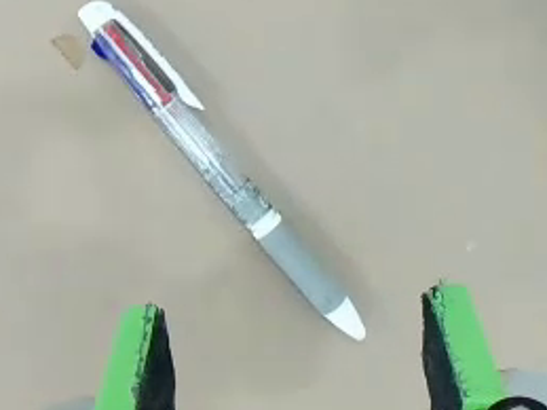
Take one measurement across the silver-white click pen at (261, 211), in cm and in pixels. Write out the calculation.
Real span ≈ 14.2 cm
Edges: (87, 3), (364, 333)
Span in the image = √((364 - 87)² + (333 - 3)²) = 431 px
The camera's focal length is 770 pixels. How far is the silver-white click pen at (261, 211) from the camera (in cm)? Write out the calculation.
Distance = focal length × real span / span in the image = 770 × 14.2 / 431 = 25.4 cm
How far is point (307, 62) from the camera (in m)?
0.250
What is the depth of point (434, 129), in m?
0.257
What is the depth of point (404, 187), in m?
0.257
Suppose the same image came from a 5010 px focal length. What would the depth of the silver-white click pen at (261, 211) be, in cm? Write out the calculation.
Distance = focal length × real span / span in the image = 5010 × 14.2 / 431 = 165.1 cm
